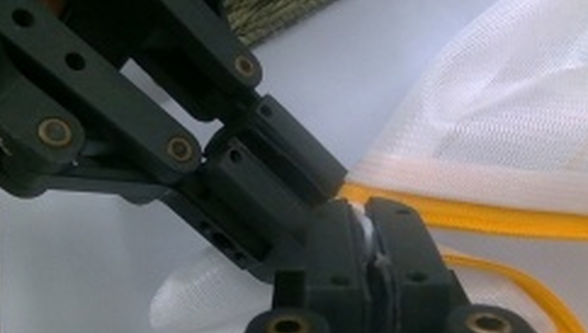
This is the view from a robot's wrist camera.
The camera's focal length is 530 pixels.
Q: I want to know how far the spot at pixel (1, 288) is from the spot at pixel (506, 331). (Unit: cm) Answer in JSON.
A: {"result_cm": 20.7}
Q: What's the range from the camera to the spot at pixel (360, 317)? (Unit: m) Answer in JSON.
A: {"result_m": 0.080}
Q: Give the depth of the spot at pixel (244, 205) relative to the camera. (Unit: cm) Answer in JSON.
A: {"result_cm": 9.2}
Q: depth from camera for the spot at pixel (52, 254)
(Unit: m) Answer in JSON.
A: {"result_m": 0.212}
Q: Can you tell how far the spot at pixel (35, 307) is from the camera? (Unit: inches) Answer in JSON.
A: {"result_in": 7.9}
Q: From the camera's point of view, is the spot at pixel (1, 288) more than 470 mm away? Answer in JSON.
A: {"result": false}
